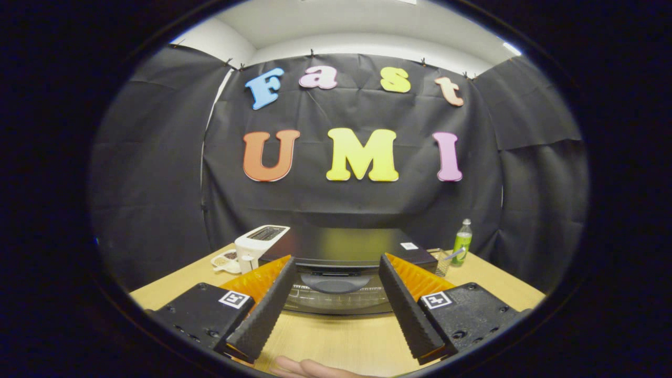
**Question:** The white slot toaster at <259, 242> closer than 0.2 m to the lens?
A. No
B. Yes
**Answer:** A

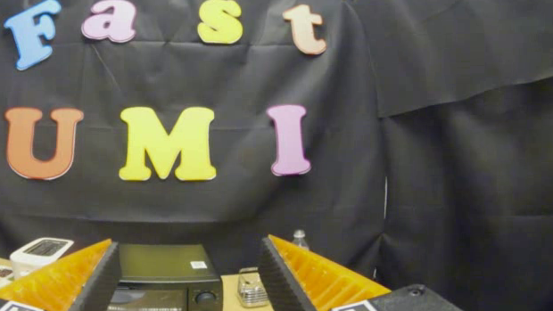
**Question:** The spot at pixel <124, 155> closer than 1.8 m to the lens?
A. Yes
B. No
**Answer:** A

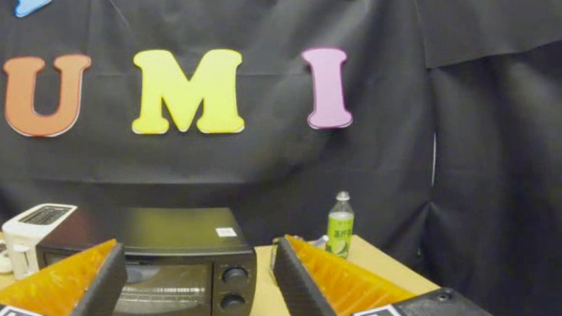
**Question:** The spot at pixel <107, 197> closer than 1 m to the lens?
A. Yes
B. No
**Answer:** A

